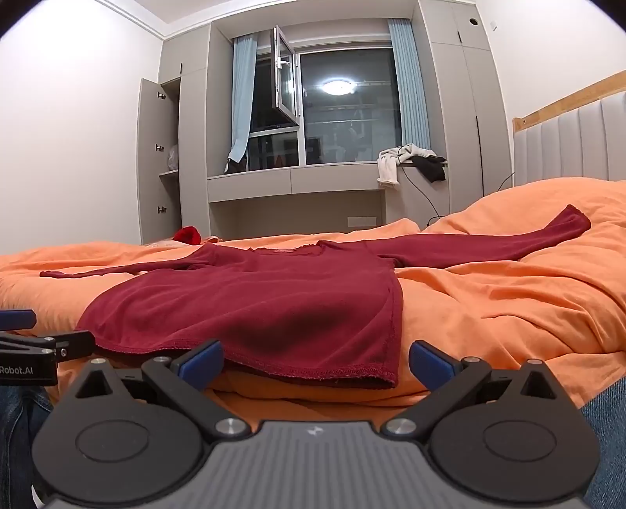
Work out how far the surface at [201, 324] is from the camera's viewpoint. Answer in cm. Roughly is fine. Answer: 22cm
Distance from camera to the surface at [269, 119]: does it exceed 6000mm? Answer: no
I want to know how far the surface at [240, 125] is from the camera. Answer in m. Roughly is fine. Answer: 2.36m
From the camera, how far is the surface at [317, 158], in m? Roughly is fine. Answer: 2.80m
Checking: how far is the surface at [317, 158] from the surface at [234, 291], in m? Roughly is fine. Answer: 2.78m
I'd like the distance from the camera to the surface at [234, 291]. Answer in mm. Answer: 275mm
